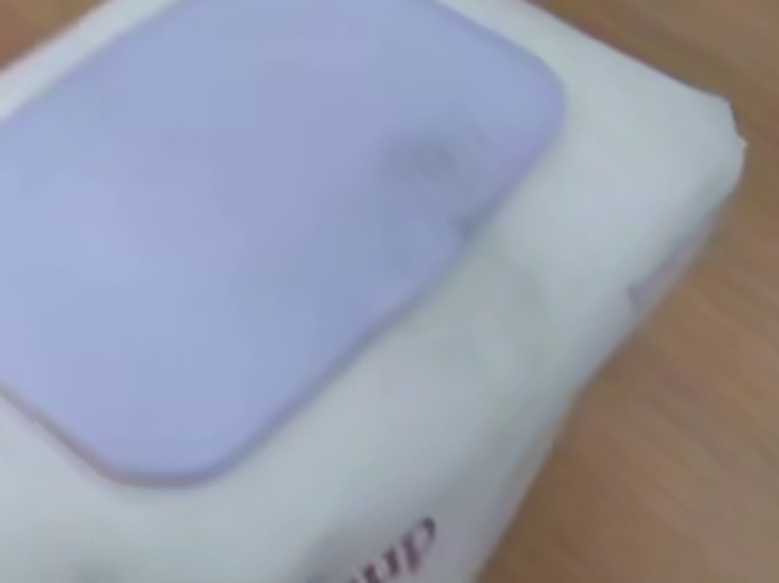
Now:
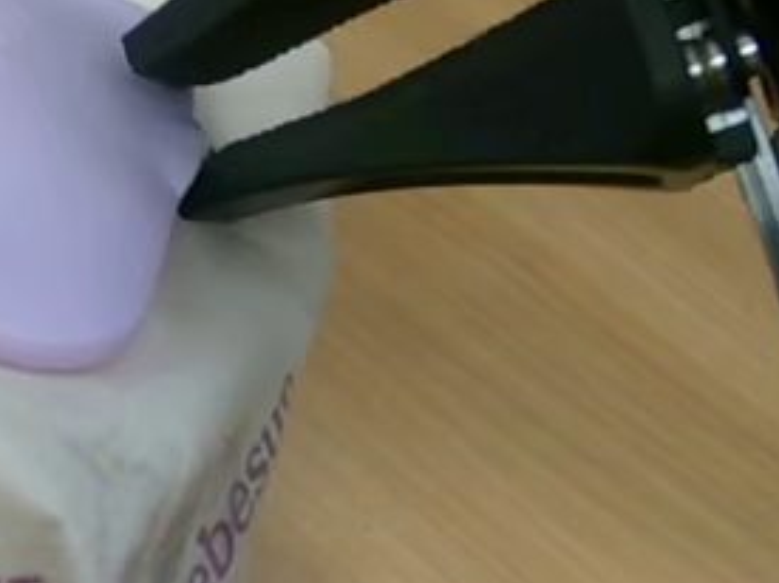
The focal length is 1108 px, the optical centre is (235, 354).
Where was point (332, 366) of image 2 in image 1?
[700, 324]
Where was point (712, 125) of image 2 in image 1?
out of view
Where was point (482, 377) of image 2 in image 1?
out of view
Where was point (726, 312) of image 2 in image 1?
out of view
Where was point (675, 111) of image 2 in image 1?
moved
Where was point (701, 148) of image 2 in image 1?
moved
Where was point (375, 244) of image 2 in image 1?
[741, 197]
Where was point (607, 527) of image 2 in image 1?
out of view
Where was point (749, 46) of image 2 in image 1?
out of view
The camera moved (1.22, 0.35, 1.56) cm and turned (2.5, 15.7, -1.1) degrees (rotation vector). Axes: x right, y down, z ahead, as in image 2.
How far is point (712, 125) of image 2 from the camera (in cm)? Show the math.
Same point in image 1: out of view, so can't triangulate
Depth by eye ≈ 12.8 cm
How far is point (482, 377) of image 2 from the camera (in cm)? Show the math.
Same point in image 1: out of view, so can't triangulate
Depth by eye ≈ 28.2 cm
